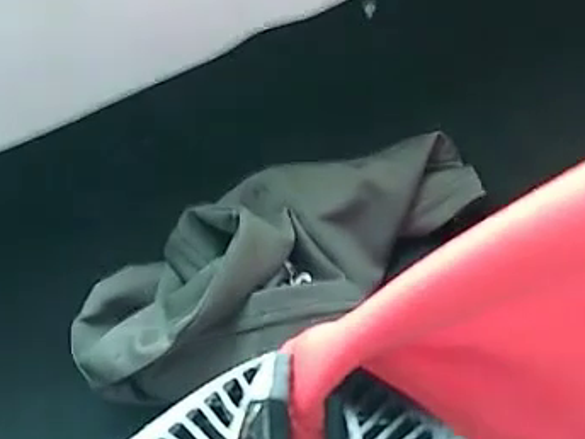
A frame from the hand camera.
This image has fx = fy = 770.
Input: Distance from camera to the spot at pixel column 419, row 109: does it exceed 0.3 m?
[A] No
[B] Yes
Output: [B] Yes
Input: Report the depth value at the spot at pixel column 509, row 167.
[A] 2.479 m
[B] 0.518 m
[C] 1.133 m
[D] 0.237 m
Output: [B] 0.518 m
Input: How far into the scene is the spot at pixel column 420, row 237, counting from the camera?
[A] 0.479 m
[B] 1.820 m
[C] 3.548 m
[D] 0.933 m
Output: [A] 0.479 m
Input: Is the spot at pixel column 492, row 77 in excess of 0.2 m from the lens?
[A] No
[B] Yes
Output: [B] Yes
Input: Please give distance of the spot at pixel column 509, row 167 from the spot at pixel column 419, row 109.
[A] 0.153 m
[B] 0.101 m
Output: [B] 0.101 m
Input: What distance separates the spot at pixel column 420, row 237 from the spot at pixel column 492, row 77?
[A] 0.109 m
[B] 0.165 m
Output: [B] 0.165 m
